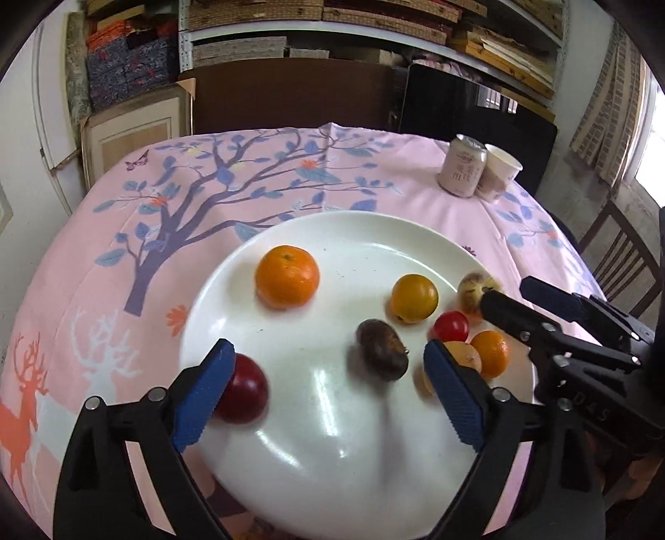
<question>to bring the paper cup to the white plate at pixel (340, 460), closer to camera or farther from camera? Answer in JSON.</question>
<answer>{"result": "closer"}</answer>
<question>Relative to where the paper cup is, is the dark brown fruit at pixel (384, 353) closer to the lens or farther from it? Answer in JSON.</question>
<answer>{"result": "closer"}</answer>
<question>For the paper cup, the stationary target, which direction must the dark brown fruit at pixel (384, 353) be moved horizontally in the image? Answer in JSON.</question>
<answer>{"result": "right"}</answer>
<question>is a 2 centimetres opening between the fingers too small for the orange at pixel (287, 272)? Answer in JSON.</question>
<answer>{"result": true}</answer>
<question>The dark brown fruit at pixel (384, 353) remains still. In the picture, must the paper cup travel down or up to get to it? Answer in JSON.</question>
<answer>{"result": "down"}</answer>
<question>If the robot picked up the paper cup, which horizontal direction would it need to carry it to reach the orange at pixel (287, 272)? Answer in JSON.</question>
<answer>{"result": "left"}</answer>
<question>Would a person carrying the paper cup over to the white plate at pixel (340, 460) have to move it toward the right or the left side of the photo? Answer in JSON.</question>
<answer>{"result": "left"}</answer>
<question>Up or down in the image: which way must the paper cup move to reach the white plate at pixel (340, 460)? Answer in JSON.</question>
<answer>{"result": "down"}</answer>
